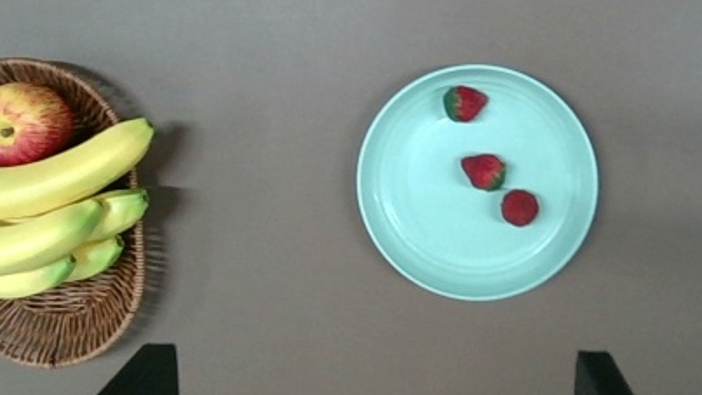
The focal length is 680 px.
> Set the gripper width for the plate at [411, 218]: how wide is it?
201 mm.
